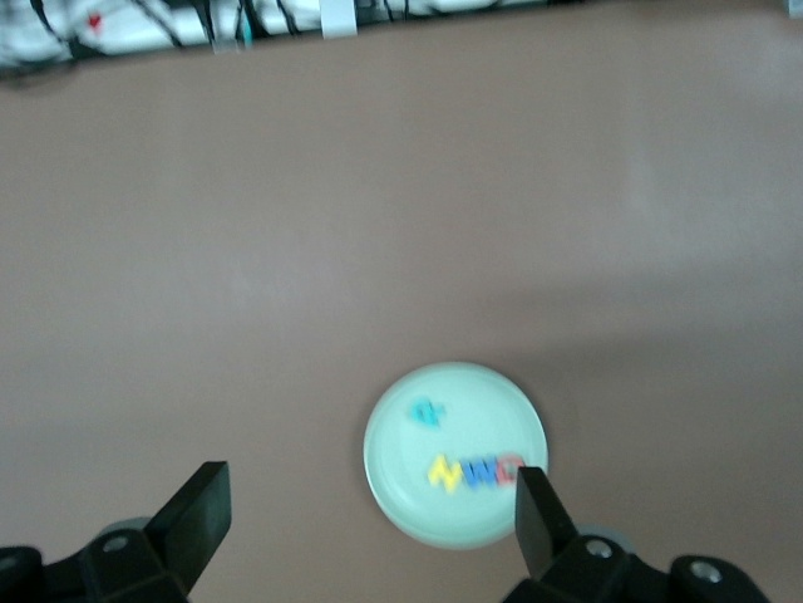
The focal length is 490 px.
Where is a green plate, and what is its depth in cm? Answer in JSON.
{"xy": [414, 504], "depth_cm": 55.4}
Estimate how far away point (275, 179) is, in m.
0.550
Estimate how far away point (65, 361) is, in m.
0.561
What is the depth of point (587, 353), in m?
0.550
